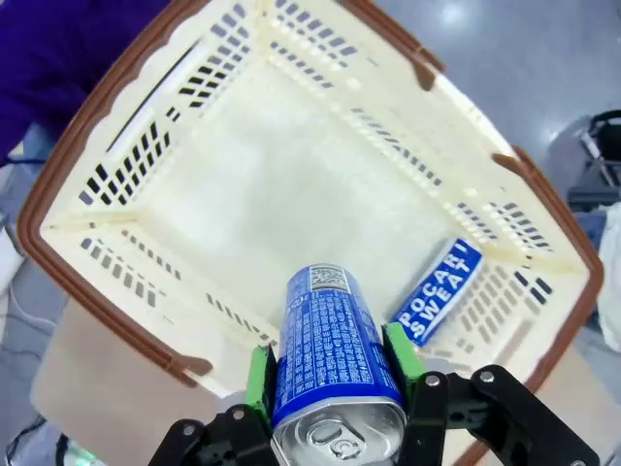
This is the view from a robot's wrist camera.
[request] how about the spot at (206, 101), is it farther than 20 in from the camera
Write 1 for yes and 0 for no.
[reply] 0
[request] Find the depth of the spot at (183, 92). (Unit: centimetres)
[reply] Depth: 26.1 cm.
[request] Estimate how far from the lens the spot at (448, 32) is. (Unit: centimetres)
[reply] I'd say 108.0 cm.
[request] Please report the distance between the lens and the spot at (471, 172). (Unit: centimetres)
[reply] Looks like 28.1 cm.
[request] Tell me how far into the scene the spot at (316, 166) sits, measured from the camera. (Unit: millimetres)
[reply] Approximately 389 mm.
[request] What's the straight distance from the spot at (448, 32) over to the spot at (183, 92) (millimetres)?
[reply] Around 1209 mm, point to point.
